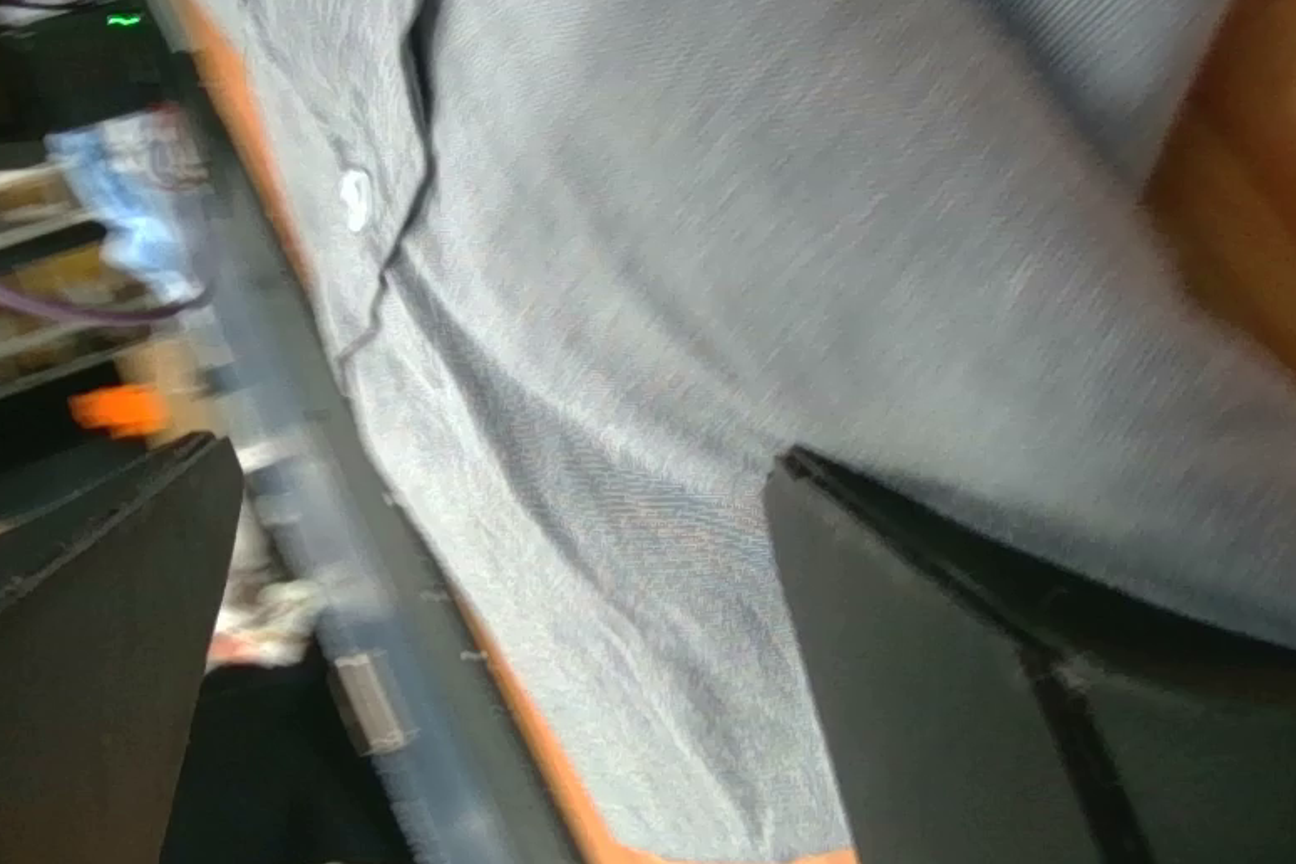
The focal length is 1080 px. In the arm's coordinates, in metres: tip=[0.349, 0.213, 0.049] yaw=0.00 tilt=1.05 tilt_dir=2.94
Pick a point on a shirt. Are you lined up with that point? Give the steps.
Shirt: pixel (764, 166)
Going straight down, the gripper lands at: (626, 411)
Offset right in the picture ~ 0.018 m
Offset up in the picture ~ 0.050 m
Picture right, in the arm's axes = (cos(yaw), sin(yaw)) = (cos(0.00), sin(0.00)) = (1.000, 0.000)
Picture up, in the arm's axes = (-sin(yaw), cos(yaw)) = (0.000, 1.000)
Move = offset right * picture right + offset up * picture up = 0.018 * (1.000, 0.000) + 0.050 * (0.000, 1.000) = (0.018, 0.050) m
Goal = tip + move = (0.349, 0.213) + (0.018, 0.050) = (0.367, 0.263) m
Length of the move = sqrt(0.018**2 + 0.050**2) = 0.053 m
Lined up (within 0.02 m)? 0.053 >= 0.02, so no
